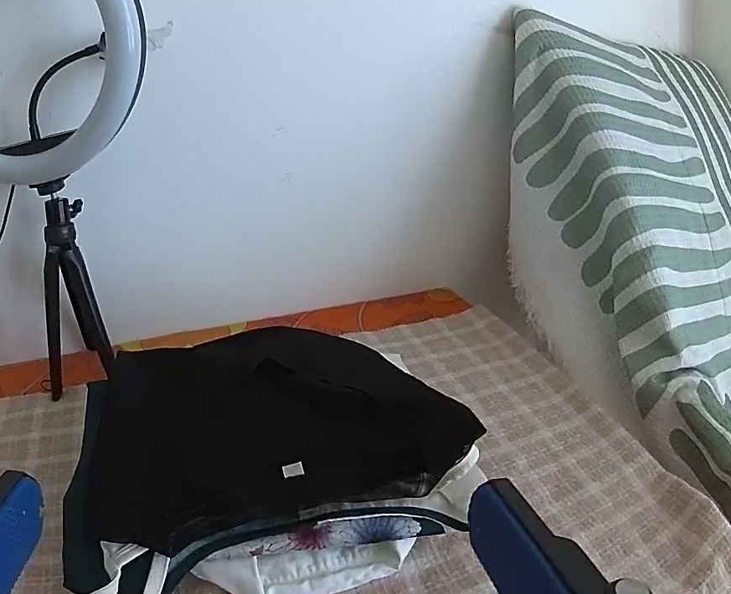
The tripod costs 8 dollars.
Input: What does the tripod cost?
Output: 8 dollars
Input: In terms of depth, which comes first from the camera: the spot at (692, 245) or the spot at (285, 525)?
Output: the spot at (285, 525)
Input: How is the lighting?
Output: The light is soft and fairly dim, and the black fabric shows little detail.
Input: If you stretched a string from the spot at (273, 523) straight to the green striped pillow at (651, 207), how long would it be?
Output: 50.9 centimeters
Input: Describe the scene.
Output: A pile of clothes with a black garment on top lies on a checked cloth against a pale wall. A ring light on a small black tripod stands at the left, and a green and white patterned fabric is draped at the right. Two blue gripper jaws show at the bottom edges.
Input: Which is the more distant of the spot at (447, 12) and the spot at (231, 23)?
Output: the spot at (447, 12)
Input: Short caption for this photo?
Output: Stacked garments on a checked cloth
